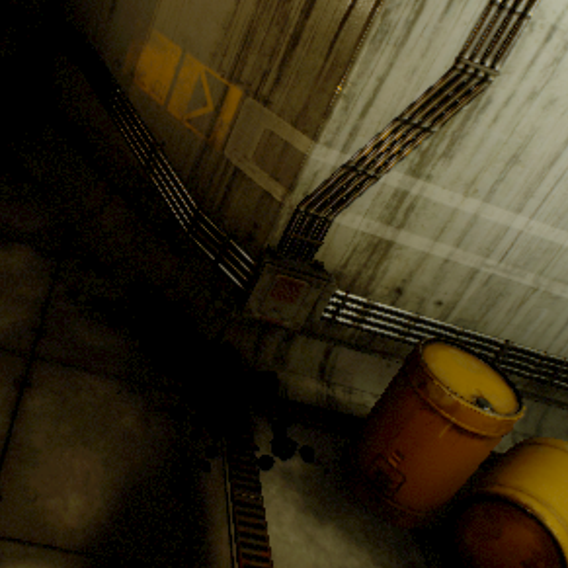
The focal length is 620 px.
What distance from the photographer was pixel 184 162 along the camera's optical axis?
558 centimetres

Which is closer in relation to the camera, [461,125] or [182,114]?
[461,125]

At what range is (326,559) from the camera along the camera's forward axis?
4251 mm

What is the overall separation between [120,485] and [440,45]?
362 centimetres

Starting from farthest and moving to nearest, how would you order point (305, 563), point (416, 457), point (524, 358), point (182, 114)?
point (524, 358)
point (182, 114)
point (416, 457)
point (305, 563)

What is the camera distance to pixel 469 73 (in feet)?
14.7

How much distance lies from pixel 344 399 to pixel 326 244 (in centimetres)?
149

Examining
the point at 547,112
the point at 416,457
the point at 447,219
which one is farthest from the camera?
the point at 447,219

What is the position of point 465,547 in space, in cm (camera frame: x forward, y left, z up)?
(466, -122, -182)

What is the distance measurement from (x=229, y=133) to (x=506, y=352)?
125 inches

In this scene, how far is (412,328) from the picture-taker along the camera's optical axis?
226 inches

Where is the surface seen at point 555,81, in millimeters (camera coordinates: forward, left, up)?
(4672, -1866, 1443)

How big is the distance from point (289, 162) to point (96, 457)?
2551 millimetres

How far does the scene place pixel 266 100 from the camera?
488cm

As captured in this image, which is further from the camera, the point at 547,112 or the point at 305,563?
the point at 547,112

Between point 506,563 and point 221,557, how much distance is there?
1956mm

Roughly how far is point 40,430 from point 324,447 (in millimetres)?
2272

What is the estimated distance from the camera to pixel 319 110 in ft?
15.0

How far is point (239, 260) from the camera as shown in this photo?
5.14m

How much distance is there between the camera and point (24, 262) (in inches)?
211

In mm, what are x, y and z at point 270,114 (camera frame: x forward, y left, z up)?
(4873, 133, 1337)

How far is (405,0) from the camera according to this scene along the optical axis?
13.7 ft

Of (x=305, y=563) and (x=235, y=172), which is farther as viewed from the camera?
(x=235, y=172)
